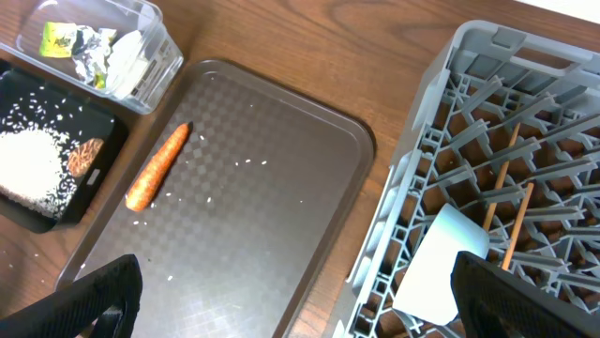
The lateral shift required before the jaws line up with the carrot at column 144, row 188 is 20 centimetres left.
The distance separating the tray at column 230, row 238 from the fingertips is 32 centimetres.
Compared with the fingertips, the wooden chopstick at column 530, row 184 sits off to the side by 27 centimetres right.
From where the picture was taken, the carrot at column 144, row 188 is about 40 centimetres away.
Projected onto the approach axis, the distance from the fingertips to the wooden chopstick at column 530, row 184 comes to 24 centimetres.
